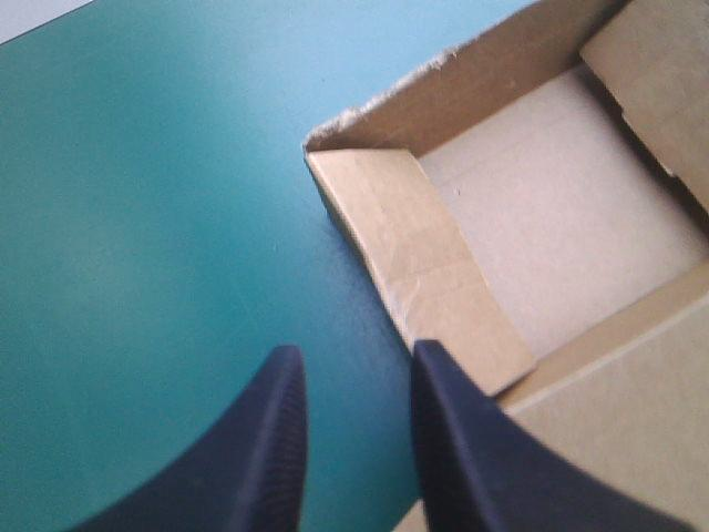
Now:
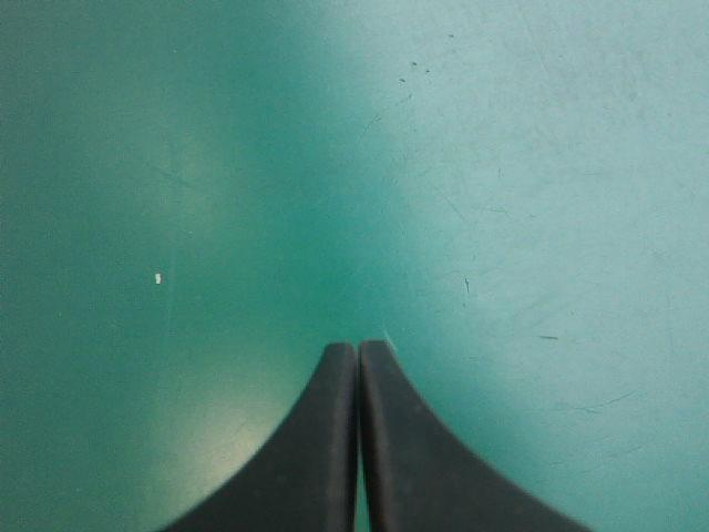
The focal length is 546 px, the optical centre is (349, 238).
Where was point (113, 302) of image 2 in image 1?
out of view
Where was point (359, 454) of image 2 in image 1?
on the gripper
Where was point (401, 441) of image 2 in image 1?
on the gripper
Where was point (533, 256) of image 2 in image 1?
out of view
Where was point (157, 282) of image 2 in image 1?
out of view
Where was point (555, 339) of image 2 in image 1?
out of view
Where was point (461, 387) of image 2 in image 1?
out of view
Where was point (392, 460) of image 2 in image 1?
on the gripper
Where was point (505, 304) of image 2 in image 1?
out of view
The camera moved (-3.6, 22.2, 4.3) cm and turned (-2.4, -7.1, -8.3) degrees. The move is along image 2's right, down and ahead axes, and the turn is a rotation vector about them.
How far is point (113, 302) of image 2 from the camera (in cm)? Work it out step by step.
Same point in image 1: out of view, so can't triangulate
Depth by eye ≈ 34.9 cm
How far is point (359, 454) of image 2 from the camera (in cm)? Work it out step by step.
Same point in image 1: it moves with the camera, so can't triangulate
Depth by eye ≈ 11.1 cm
